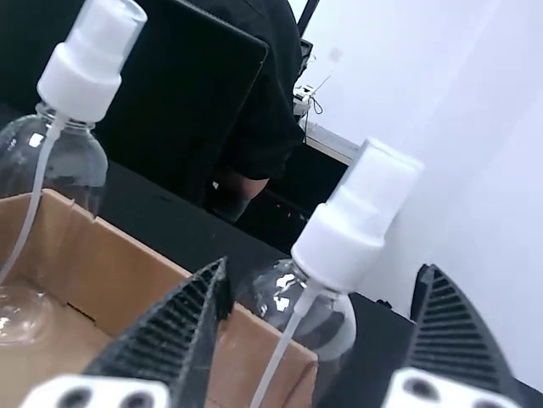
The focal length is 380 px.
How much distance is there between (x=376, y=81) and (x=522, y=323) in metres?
0.934

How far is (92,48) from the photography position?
0.394 ft

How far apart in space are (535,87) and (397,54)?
0.454m

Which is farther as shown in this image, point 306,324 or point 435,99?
point 435,99

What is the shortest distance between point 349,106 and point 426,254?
0.613 meters

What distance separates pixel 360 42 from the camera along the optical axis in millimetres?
1407

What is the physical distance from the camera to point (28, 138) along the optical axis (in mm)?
128

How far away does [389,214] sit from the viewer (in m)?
0.097

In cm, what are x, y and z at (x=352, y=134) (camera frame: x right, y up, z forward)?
(33.8, 25.4, 150.8)

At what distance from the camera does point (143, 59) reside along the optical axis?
42.4 centimetres

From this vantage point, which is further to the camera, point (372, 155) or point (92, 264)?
point (92, 264)

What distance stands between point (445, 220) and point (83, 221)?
4.261 feet

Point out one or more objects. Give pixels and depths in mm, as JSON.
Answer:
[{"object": "box wall", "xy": [128, 272], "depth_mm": 165}]

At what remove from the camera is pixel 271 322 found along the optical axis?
106 mm

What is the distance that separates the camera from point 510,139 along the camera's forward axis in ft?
3.555

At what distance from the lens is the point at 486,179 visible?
3.725ft

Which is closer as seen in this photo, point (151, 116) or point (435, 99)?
point (151, 116)

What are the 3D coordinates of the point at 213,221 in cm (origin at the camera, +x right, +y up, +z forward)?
(-4.4, -1.8, 32.0)
